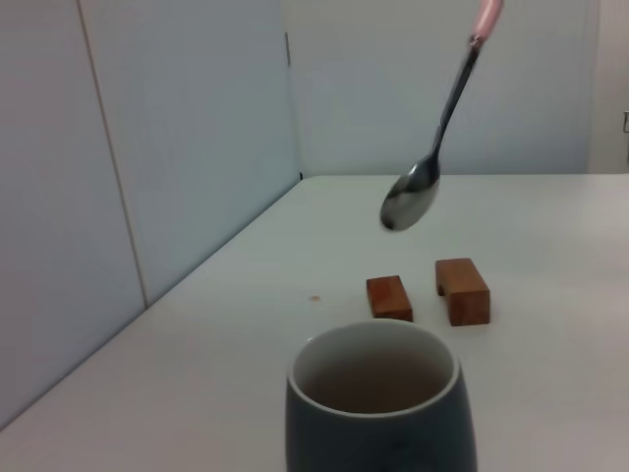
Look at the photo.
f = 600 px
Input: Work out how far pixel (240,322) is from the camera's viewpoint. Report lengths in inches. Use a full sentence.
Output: Pixel (240,322) appears at a camera distance of 19.7 inches.
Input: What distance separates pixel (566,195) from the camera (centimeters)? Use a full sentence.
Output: The distance between the lens and pixel (566,195) is 67.5 centimeters.
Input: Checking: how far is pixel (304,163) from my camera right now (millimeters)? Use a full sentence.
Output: The camera is separated from pixel (304,163) by 866 millimeters.
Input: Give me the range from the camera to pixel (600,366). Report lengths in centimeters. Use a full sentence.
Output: From the lens, pixel (600,366) is about 39.0 centimeters away.
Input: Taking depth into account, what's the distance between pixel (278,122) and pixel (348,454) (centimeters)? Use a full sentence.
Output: The straight-line distance between pixel (278,122) and pixel (348,454) is 60.3 centimeters.
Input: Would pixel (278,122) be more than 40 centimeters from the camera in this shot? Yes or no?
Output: yes
